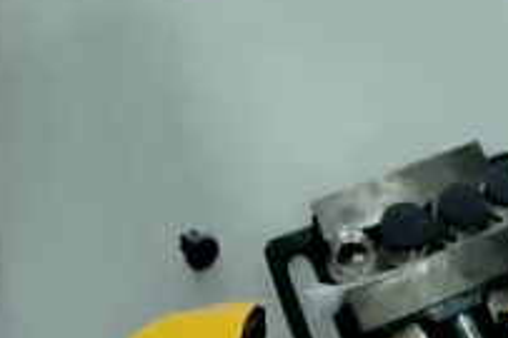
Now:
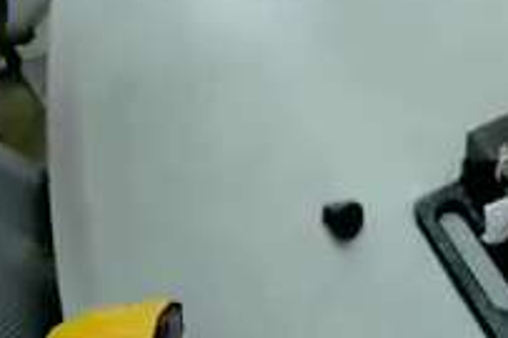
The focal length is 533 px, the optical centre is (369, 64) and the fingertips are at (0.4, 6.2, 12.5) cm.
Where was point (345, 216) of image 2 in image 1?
[200, 248]
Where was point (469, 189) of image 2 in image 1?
[314, 245]
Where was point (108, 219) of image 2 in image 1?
[6, 215]
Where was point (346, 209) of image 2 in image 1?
[202, 242]
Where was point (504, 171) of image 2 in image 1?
[331, 261]
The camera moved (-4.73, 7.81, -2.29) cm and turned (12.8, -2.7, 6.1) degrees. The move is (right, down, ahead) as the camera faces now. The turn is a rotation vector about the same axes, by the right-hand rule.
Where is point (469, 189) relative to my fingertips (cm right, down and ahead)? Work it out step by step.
Match in image 1: (314, 245)
Lens distortion: small
With the camera's turn undone = (314, 245) rotated by (-12.8, 2.7, -6.1) degrees = (363, 395)
Disparity in y = 395 - 189 = 206 px
Pixels from centre = 395 - 64 = 331 px
Depth = (focal length * move down - pixels from centre * move ahead) / disparity = (533 * 7.81 - 331 * (-2.29)) / 206 = (4162.73 - (-757.99)) / 206 = 4920.72 / 206 = 23.9 cm
Right of the camera: about 4.6 cm
Down from the camera: about 5.8 cm
Offset = (right, down, depth) - fingertips = (4.6, 5.8, 23.9) - (0.4, 6.2, 12.5) = (4.2, -0.4, 11.4) cm
Between the fingers? no
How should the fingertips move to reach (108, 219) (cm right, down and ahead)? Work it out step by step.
Match in image 1: (6, 215)
Lens distortion: too large to triangulate
Depth by eye: about 25.8 cm
Right of the camera: about -14.2 cm
Down from the camera: about 8.5 cm
Offset = (right, down, depth) - fingertips = (-14.2, 8.5, 25.8) - (0.4, 6.2, 12.5) = (-14.6, 2.3, 13.3) cm
Between the fingers? no
